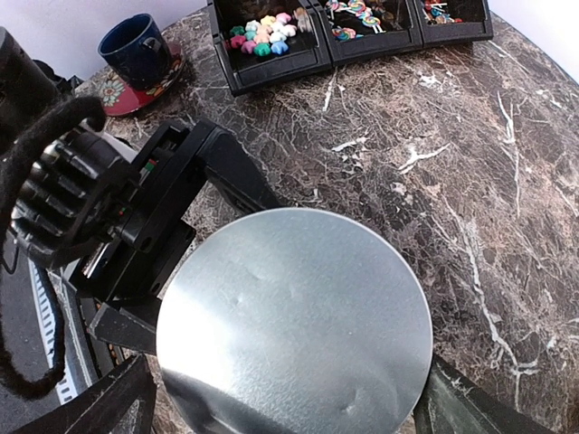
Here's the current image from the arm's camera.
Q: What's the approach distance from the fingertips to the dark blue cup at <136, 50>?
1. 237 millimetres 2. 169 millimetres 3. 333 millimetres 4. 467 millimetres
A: 3.
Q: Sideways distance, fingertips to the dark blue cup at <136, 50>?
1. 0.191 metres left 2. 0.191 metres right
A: 1.
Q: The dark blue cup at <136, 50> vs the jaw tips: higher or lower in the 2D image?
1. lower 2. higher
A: 2.
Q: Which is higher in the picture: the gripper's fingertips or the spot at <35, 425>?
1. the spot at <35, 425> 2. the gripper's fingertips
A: 2.
